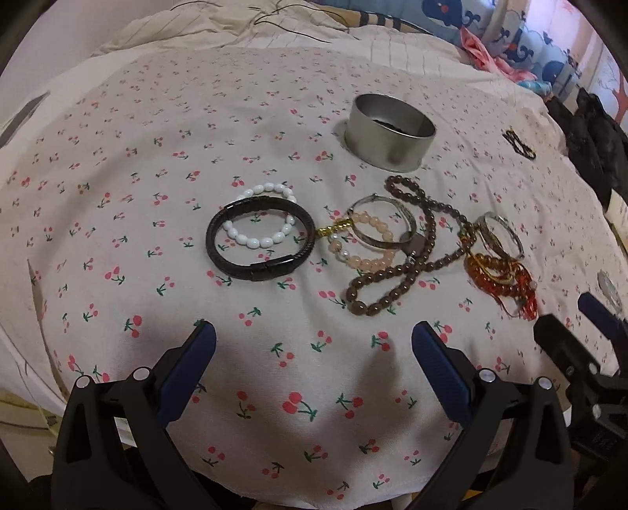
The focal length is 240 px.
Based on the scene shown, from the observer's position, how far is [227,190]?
0.21 m

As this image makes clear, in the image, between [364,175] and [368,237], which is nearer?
[368,237]

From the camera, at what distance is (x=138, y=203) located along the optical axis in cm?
16.8

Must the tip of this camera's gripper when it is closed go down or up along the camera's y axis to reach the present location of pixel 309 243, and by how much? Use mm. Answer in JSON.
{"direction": "up", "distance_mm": 44}

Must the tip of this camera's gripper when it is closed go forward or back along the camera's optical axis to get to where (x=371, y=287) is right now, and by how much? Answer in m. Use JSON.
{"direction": "forward", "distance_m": 0.031}

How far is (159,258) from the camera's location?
144 millimetres

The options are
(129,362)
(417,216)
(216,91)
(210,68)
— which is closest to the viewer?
(129,362)

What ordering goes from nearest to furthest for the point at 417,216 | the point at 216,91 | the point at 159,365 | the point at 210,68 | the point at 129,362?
the point at 159,365, the point at 129,362, the point at 417,216, the point at 216,91, the point at 210,68

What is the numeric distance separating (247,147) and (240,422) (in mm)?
255

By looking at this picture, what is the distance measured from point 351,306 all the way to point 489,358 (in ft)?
0.37

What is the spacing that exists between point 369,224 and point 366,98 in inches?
6.67

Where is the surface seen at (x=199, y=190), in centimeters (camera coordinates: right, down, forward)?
(-10.3, -6.0, 19.7)

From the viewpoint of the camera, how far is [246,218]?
0.20 metres

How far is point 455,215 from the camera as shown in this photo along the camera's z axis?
223mm

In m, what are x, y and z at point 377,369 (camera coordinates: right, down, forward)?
(0.038, 0.066, 0.127)

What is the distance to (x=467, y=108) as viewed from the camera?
0.40 m

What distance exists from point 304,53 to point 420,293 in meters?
0.58

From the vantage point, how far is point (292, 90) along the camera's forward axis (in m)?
0.30

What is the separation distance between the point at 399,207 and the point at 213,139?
215mm

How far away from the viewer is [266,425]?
4.10 inches

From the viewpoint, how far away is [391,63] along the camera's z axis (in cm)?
49.1

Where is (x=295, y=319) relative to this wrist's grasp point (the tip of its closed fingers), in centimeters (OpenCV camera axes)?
(-1.0, 0.4, 1.1)

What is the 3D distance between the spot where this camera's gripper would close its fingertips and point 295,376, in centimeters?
3.4

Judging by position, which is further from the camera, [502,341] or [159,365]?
[502,341]

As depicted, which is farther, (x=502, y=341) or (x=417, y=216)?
(x=417, y=216)

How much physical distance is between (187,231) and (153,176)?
0.288ft

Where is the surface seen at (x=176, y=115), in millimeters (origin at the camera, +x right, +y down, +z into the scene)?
(-182, -188, 247)
